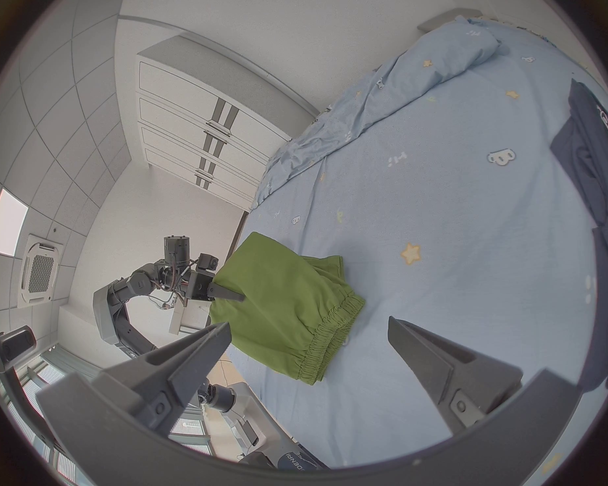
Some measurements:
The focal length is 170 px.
[request] Camera-wise, the surface at (276, 93) or the surface at (433, 247), which is closer?
[reply] The surface at (433, 247) is in front.
[request] What distance is the surface at (395, 335) from the camera at?
[reply] That's 80 mm.
[request] Taking 200 mm as the threshold, is the surface at (215, 358) beyond it from the camera?
[reply] no
[request] Which has the larger depth value, the surface at (259, 285) or the surface at (421, 111)?
[reply] That's the surface at (421, 111).
[request] Under 100 mm from the camera, the surface at (348, 393)?
[reply] no
[request] Distance from the surface at (259, 285) to the surface at (276, 93)?
[reply] Approximately 1675 mm.
[request] How far is the surface at (348, 393) located from the surface at (433, 247)?
[reply] I get 285 mm.
